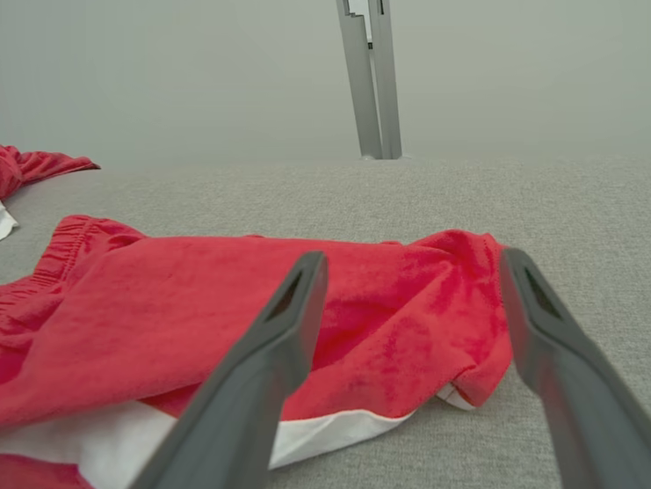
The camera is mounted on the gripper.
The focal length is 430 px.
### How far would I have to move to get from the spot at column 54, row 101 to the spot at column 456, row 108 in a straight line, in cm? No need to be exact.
76 centimeters

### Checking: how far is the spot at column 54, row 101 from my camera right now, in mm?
900 millimeters

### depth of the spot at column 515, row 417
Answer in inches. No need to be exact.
7 inches

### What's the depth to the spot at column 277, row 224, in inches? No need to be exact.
14 inches

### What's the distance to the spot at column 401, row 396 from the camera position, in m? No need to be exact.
0.18 meters

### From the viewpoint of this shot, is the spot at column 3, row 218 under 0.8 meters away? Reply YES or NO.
YES

